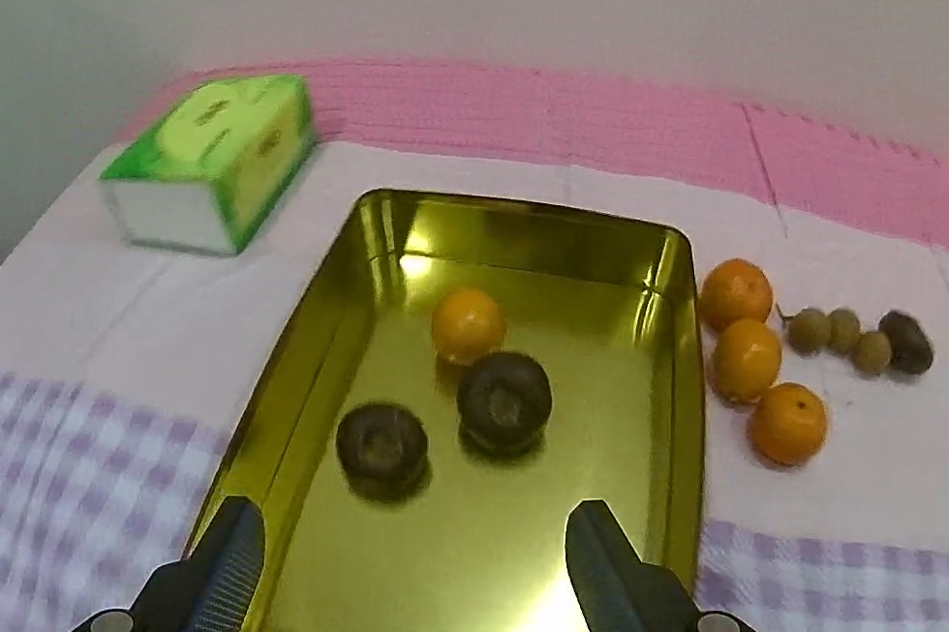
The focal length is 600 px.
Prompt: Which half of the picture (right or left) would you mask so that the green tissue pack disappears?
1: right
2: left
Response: 2: left

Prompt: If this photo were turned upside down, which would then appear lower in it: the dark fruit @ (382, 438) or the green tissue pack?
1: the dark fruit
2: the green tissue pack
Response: 2: the green tissue pack

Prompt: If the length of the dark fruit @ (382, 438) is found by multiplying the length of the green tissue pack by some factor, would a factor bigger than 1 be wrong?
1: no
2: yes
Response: 2: yes

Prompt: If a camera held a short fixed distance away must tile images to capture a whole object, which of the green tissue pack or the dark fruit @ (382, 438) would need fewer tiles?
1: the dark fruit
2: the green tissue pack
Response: 1: the dark fruit

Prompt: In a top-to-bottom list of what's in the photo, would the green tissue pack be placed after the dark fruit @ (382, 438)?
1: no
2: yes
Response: 1: no

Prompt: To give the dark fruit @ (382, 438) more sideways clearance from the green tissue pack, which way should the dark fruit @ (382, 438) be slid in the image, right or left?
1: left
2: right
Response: 2: right

